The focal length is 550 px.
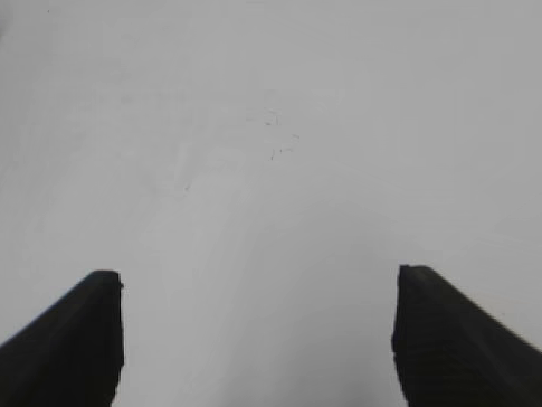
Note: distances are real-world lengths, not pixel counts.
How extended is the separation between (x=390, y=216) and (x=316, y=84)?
0.500 ft

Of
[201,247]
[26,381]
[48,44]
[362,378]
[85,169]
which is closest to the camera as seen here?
[26,381]

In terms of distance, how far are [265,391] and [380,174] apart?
194 mm

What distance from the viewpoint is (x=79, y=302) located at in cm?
10.0

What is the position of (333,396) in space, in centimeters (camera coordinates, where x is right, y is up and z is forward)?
(3.8, -11.8, 34.0)

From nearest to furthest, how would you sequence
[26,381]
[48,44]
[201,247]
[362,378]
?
1. [26,381]
2. [362,378]
3. [201,247]
4. [48,44]

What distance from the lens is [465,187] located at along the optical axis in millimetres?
436

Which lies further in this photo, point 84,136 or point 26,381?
point 84,136

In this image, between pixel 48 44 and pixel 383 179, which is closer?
pixel 383 179

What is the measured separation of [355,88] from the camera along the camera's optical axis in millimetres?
497

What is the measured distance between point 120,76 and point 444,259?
322 mm

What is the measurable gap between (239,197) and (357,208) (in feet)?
0.30

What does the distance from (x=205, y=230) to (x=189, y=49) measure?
207mm

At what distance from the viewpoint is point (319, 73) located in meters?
0.51

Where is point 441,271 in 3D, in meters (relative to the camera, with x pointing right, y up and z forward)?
(0.121, -0.048, 0.392)

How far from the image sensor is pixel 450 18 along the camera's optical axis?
1.842 feet

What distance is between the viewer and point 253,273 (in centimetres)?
38.6

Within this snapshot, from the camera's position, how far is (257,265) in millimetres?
390

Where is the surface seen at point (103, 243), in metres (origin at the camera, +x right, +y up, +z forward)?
(-0.121, -0.029, 0.397)

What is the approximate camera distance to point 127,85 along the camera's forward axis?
1.616ft

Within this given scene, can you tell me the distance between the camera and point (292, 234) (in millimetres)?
406

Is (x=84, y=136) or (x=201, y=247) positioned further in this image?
(x=84, y=136)

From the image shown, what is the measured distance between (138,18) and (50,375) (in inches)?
20.47
